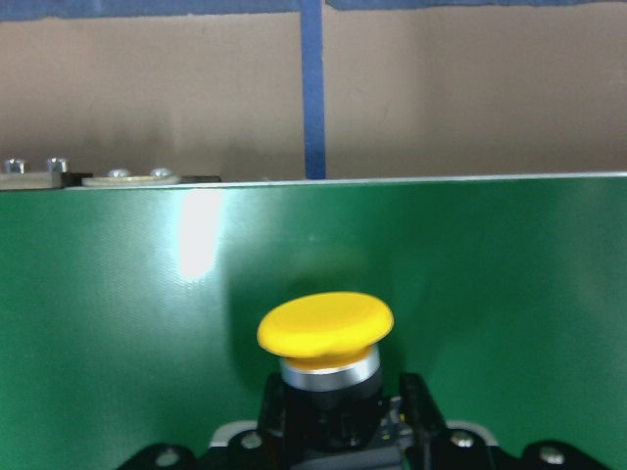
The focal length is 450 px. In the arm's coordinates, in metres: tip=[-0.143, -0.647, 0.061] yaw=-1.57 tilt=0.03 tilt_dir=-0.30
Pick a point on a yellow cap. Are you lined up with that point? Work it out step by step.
Yellow cap: pixel (325, 328)
Where the gripper would land: (351, 399)
Error right in the image ≈ -0.009 m
Error up in the image ≈ 0.034 m
Image right, in the arm's axes = (cos(yaw), sin(yaw)) = (cos(-1.57), sin(-1.57)) = (0.001, -1.000)
Image up, in the arm's axes = (-sin(yaw), cos(yaw)) = (1.000, 0.001)
Move = error right × image right + error up × image up = -0.009 × (0.001, -1.000) + 0.034 × (1.000, 0.001) = (0.034, 0.009) m
Target = tip + move = (-0.143, -0.647) + (0.034, 0.009) = (-0.109, -0.638) m
Distance to move = √(0.034² + 0.009²) = 0.035 m
Lined up (within 0.02 m)? 0.035 ≥ 0.02, so no
